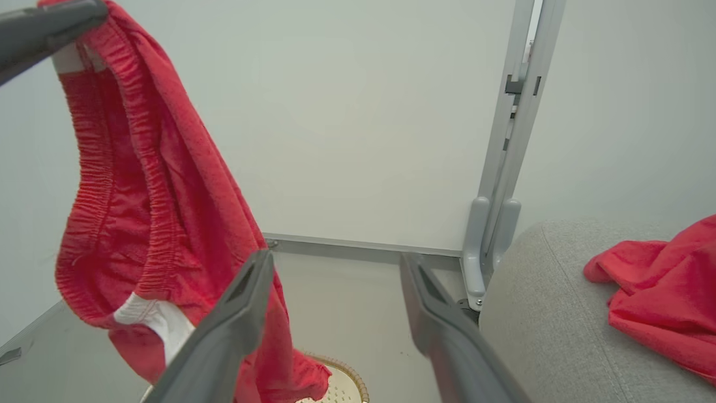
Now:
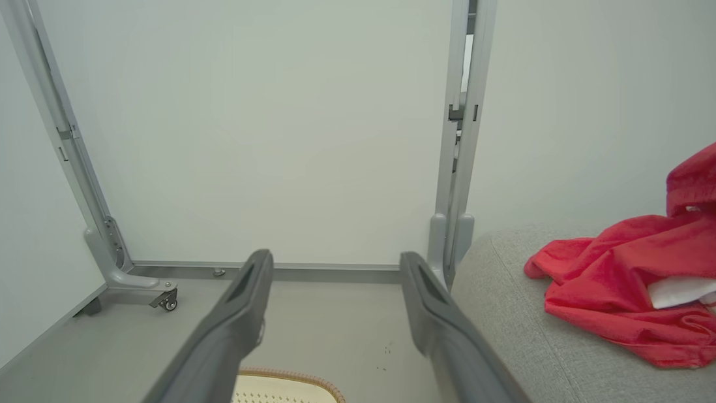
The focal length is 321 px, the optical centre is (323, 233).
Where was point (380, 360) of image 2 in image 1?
[404, 346]
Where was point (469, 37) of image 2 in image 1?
[538, 2]
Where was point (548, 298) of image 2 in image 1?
[612, 309]
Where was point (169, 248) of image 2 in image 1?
hidden
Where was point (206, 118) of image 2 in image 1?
[239, 81]
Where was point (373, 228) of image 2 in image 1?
[408, 208]
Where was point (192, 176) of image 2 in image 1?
[223, 142]
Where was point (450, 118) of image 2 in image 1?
[506, 91]
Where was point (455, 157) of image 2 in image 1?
[507, 136]
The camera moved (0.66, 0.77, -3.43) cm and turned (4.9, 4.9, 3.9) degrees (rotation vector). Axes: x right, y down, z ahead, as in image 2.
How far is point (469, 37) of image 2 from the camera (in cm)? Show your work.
Match in image 1: (538, 2)
Lens distortion: too large to triangulate
Depth: about 65.2 cm
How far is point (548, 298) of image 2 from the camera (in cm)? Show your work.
Match in image 1: (612, 309)
Lens distortion: too large to triangulate
Depth: about 32.3 cm
